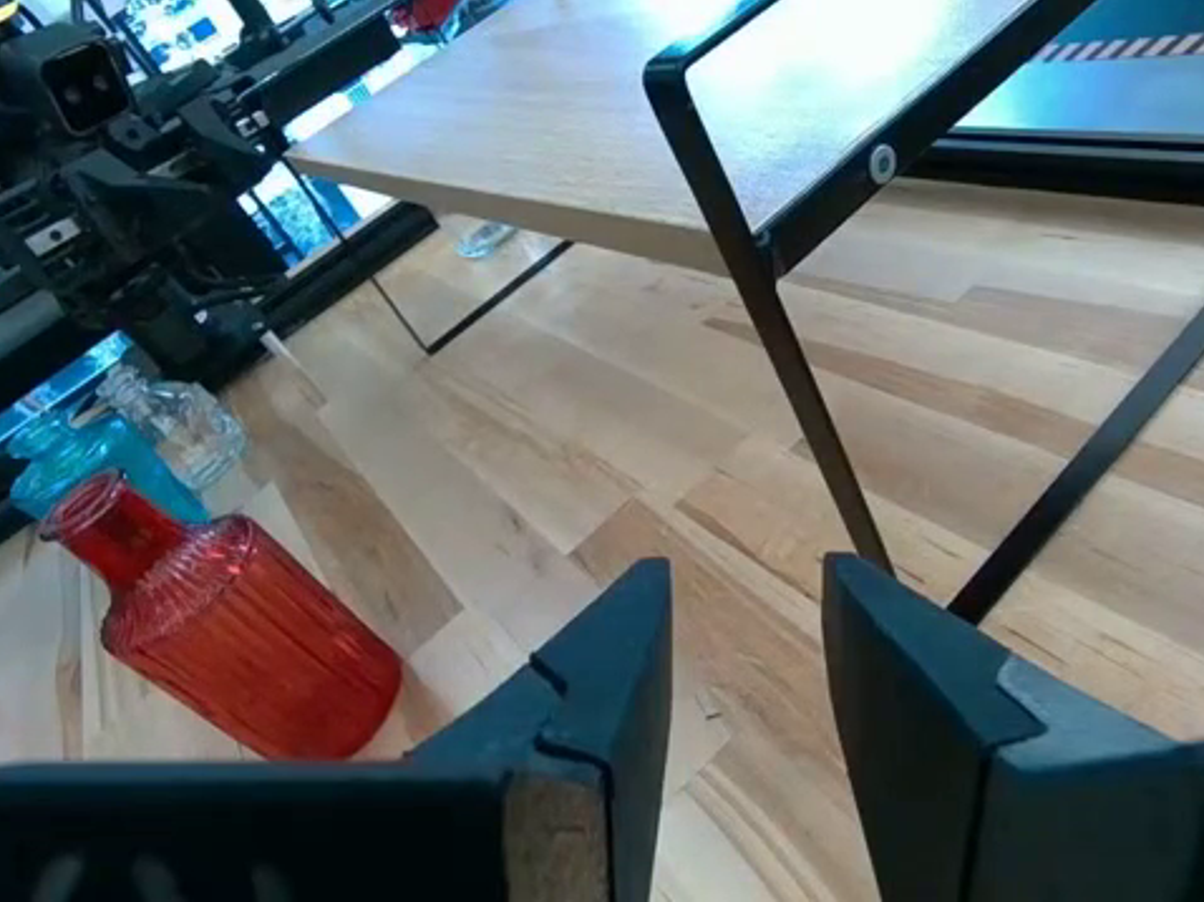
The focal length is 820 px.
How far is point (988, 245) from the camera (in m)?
0.371
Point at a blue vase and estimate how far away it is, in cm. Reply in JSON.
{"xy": [69, 452], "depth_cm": 44.5}
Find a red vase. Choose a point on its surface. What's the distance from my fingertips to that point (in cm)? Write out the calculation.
Where the fingertips would meet: pixel (747, 588), depth ≈ 10.9 cm
Red vase: pixel (227, 626), depth ≈ 26.9 cm
Forward = object depth - fingertip depth = 26.9 - 10.9 = 16.0 cm
Right of the fingertips ≈ -15.6 cm
Down from the fingertips ≈ 4.0 cm
Distance = sqrt(forward^2 + right^2 + down^2) = sqrt(16.0^2 + (-15.6)^2 + 4.0^2) = 22.7 cm
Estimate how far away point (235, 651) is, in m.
0.272
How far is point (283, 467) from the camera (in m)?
0.510
